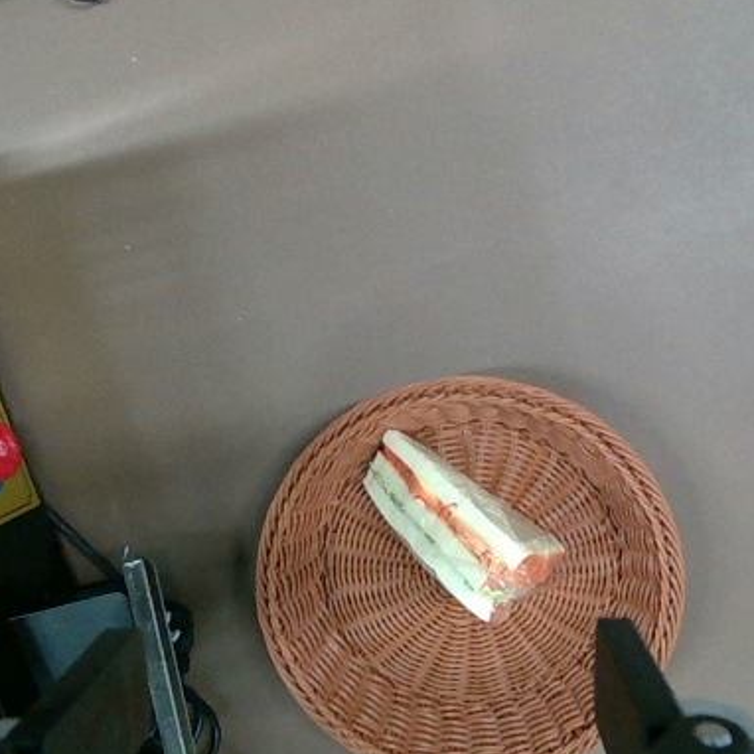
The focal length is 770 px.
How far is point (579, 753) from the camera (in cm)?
53.2
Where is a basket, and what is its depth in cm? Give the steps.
Position in the image: (336, 644)
Endpoints: (330, 733), (604, 422)
Span in pixels = sqrt((604 - 330)^2 + (733 - 422)^2) = 414 px
Physical span ≈ 29.1 cm
Depth = focal length * physical span / span in pixels = 770 * 29.1 / 414 = 54.1 cm
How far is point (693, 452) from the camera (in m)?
0.56
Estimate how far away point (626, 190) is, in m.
0.54
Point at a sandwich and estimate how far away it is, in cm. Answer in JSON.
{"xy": [456, 526], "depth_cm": 46.9}
